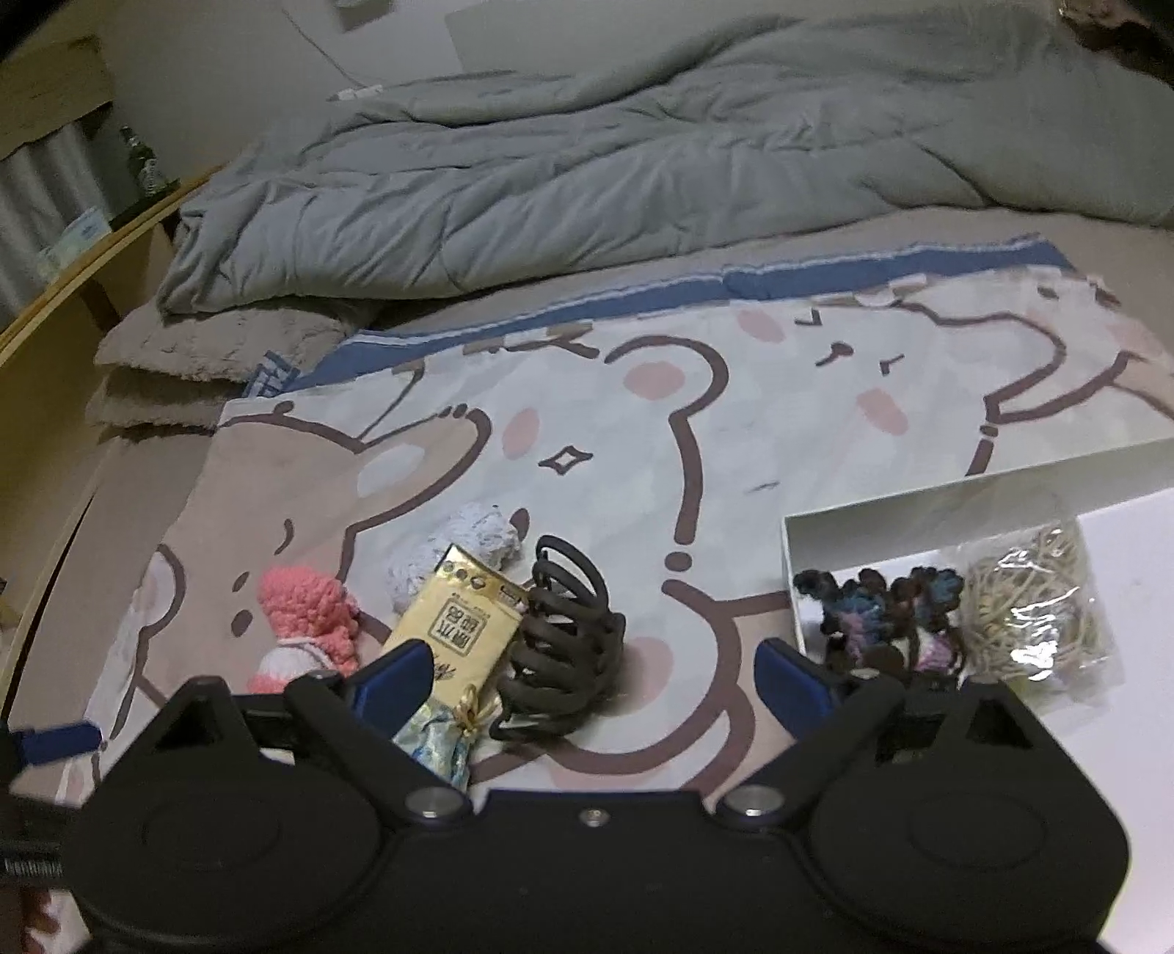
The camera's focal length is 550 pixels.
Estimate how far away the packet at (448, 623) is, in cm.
28.0
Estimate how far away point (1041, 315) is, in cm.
34.0
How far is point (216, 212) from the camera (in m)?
0.481
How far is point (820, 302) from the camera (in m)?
0.417
